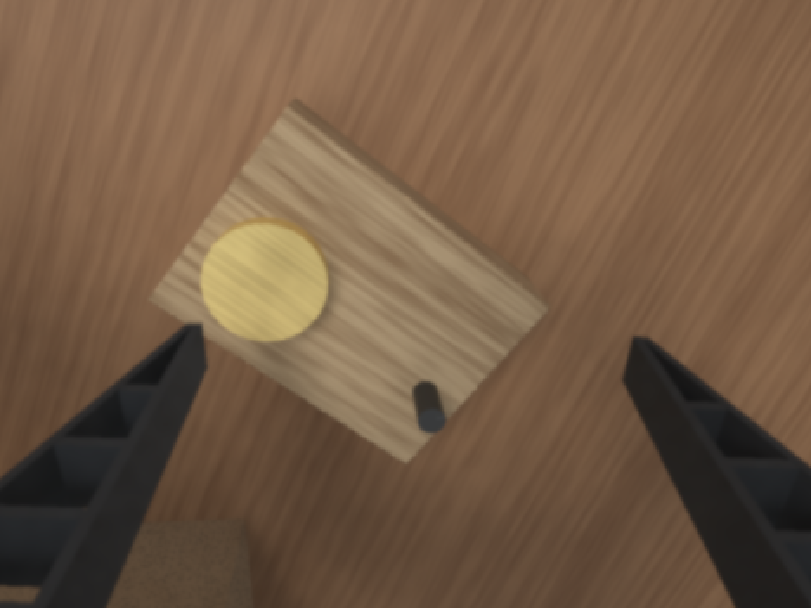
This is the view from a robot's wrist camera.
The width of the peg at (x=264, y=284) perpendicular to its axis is 3 centimetres.
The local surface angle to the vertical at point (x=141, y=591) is 0 deg.
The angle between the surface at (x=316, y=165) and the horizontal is 0 deg.
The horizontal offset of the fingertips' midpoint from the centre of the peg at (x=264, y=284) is 4 centimetres.
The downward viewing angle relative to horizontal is 67 deg.
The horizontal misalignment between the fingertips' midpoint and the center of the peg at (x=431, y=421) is 3 centimetres.
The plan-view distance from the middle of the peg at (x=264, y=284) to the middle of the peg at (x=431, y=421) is 6 centimetres.
